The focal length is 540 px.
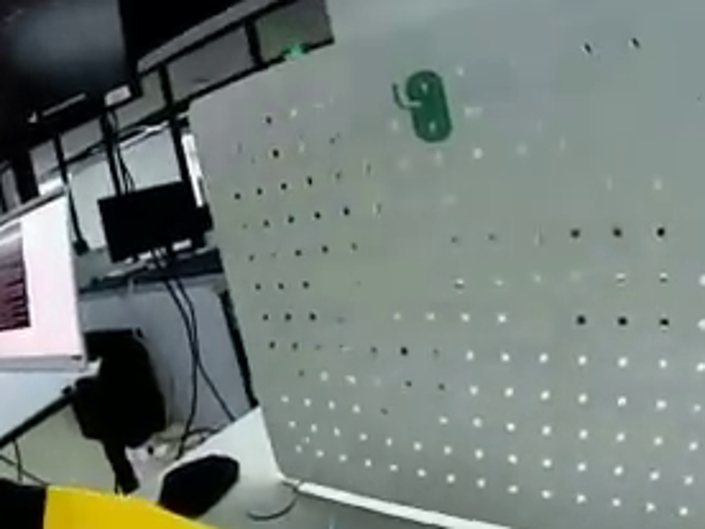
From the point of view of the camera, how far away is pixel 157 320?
234.7 centimetres

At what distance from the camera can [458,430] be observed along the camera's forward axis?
36.9cm

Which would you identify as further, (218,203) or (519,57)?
(218,203)

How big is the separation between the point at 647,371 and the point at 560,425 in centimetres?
7.1

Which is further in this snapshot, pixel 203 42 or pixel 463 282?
pixel 203 42

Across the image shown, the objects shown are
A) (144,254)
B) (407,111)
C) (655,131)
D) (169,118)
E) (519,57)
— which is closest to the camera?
(655,131)

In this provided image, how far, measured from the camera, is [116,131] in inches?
187.79

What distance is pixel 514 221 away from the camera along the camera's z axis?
31.2 cm

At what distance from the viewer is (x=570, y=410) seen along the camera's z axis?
1.041 feet

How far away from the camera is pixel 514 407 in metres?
0.340

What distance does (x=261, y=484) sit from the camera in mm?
508

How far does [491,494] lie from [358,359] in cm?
14.5

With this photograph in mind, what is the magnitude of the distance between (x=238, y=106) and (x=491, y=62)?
8.02 inches

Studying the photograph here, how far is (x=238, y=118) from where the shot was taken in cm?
41.0

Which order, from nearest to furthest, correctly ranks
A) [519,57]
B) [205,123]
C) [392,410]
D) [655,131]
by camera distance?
[655,131], [519,57], [392,410], [205,123]

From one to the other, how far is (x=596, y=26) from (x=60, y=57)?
1.794 feet

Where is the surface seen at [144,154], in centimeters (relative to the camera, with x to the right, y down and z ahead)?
(-190.4, -108.1, 472.6)

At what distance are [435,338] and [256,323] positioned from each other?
170mm

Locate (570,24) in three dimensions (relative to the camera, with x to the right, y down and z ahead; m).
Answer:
(0.121, -0.136, 0.261)

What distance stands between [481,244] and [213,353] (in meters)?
2.170

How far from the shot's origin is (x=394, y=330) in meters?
0.381

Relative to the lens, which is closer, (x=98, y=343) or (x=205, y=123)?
(x=205, y=123)

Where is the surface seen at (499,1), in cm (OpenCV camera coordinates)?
(8.6, -15.5, 27.9)
